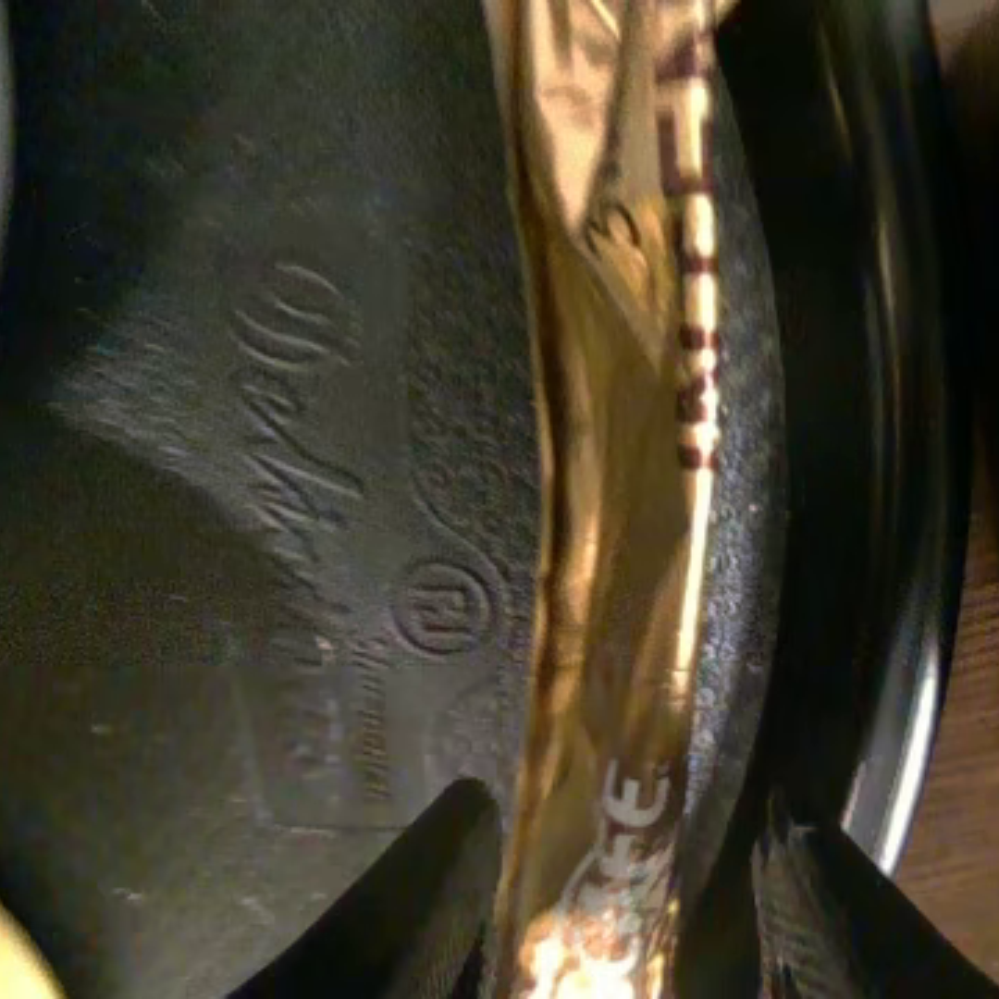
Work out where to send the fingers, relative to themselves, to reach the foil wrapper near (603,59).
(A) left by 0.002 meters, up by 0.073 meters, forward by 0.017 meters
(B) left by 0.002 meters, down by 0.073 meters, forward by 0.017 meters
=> A
